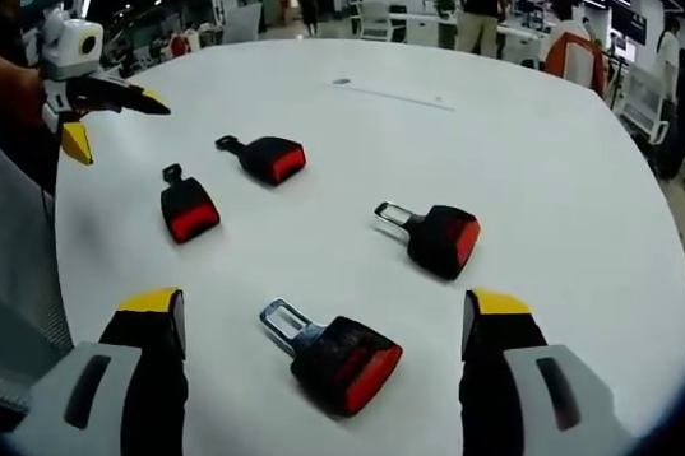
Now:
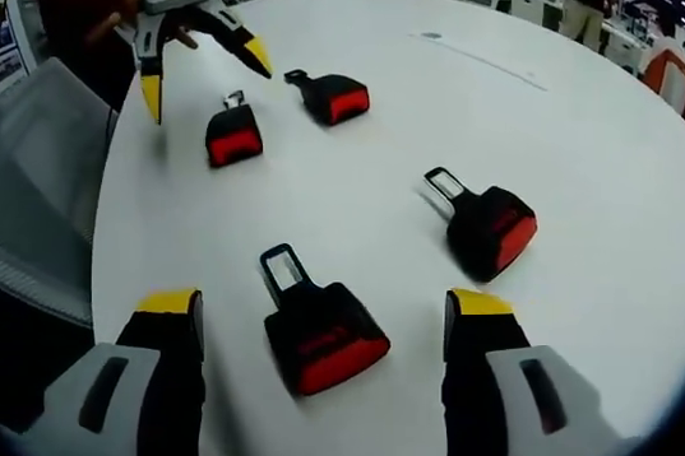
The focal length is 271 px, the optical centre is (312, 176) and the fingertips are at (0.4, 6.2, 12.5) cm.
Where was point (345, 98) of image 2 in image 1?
[284, 158]
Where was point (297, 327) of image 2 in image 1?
[322, 361]
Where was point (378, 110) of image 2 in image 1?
[313, 162]
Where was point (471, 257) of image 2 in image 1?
[436, 266]
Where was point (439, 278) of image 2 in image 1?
[415, 290]
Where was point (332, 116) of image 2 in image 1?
[275, 176]
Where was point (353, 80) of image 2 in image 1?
[287, 140]
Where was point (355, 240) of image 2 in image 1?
[335, 280]
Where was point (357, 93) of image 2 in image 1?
[295, 152]
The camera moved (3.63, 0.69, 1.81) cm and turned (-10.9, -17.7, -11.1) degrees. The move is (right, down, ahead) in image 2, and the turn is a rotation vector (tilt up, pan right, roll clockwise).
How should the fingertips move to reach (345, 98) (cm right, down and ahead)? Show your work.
In image 1: (284, 158)
Lens distortion: small
Without the rotation = (284, 158) rotated by (10.9, 17.7, 11.1) degrees = (378, 107)
Parallax in x = 378 − 345 = 33 px
Pixels from centre = 378 − 312 = 66 px
Depth = (focal length × move right − pixels from centre × move ahead) ÷ parallax = (271 × 3.63 − 66 × 1.81) ÷ 33 = (983.73 − 119.46) ÷ 33 = 864.27 ÷ 33 = 26.2 cm
Right of the camera ≈ 3.2 cm
Down from the camera ≈ -7.8 cm
From the fingertips = (right, down, depth) − fingertips = (3.2, -7.8, 26.2) − (0.4, 6.2, 12.5) = (2.8, -14.0, 13.7) cm
If I closed now, would that point be between the fingertips? no
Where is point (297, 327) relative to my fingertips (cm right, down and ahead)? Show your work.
In image 1: (322, 361)
Lens distortion: large, but it mostly cancels out here
Without the rotation = (322, 361) rotated by (10.9, 17.7, 11.1) degrees = (374, 305)
Parallax in x = 374 − 297 = 77 px
Pixels from centre = 374 − 312 = 62 px
Depth = (focal length × move right − pixels from centre × move ahead) ÷ parallax = (271 × 3.63 − 62 × 1.81) ÷ 77 = (983.73 − 112.22) ÷ 77 = 871.51 ÷ 77 = 11.3 cm
Right of the camera ≈ -0.7 cm
Down from the camera ≈ 7.1 cm
From the fingertips = (right, down, depth) − fingertips = (-0.7, 7.1, 11.3) − (0.4, 6.2, 12.5) = (-1.1, 0.9, -1.2) cm
If I closed now, would that point be between the fingertips? yes
